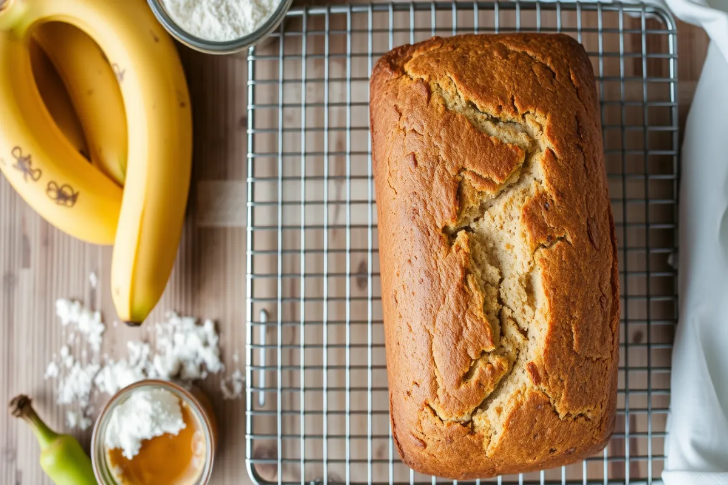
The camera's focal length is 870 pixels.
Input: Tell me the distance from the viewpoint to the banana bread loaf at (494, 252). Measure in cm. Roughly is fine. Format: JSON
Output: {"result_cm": 45}
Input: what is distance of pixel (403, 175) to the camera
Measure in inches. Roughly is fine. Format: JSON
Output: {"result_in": 18}
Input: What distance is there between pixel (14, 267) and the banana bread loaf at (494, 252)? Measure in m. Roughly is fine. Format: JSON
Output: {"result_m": 0.32}
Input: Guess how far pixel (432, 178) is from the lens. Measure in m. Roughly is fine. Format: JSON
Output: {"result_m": 0.45}
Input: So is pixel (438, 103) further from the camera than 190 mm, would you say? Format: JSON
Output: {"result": true}
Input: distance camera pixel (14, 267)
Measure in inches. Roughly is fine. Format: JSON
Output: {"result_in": 22}
